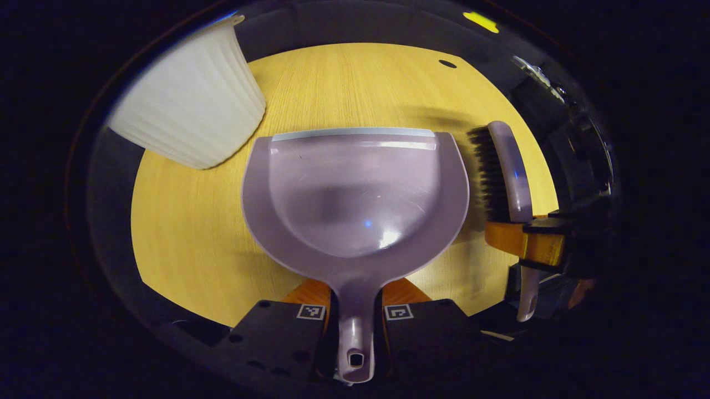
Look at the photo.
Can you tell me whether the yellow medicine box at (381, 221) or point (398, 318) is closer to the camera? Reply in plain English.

I can't find the yellow medicine box in this picture.

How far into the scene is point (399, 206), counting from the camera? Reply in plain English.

From the viewpoint of this photo, point (399, 206) is 141 mm away.

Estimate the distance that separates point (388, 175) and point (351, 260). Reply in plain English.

The estimated distance from point (351, 260) to point (388, 175) is 83 mm.

